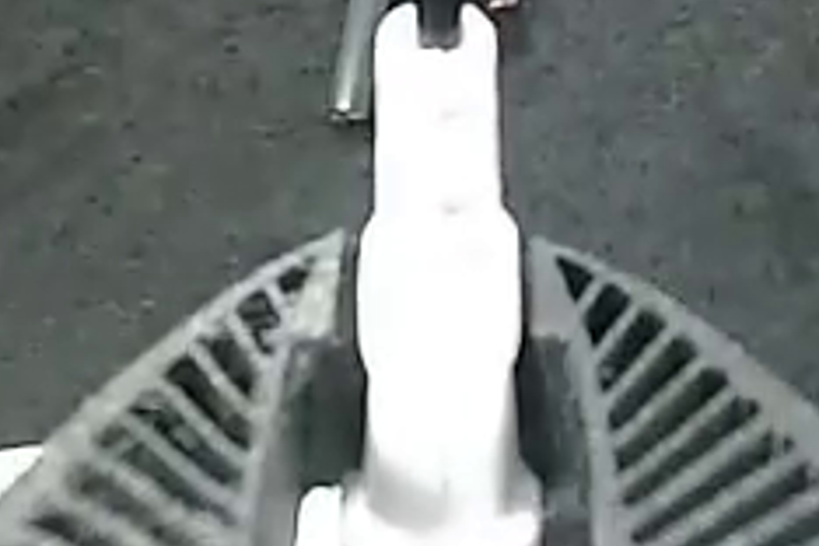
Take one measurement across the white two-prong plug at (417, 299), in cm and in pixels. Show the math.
Actual size ~ 1.2 cm
Opposite edges: (358, 299), (519, 299)
Apparent size = 519 - 358 = 161 px
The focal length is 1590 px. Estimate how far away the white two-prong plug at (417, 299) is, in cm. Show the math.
Distance = focal length * actual size / apparent size = 1590 * 1.2 / 161 = 11.9 cm
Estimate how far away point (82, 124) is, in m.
0.17
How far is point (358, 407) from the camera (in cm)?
12.1
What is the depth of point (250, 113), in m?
0.17
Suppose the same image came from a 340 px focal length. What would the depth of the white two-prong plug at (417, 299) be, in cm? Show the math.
Distance = focal length * actual size / apparent size = 340 * 1.2 / 161 = 2.5 cm
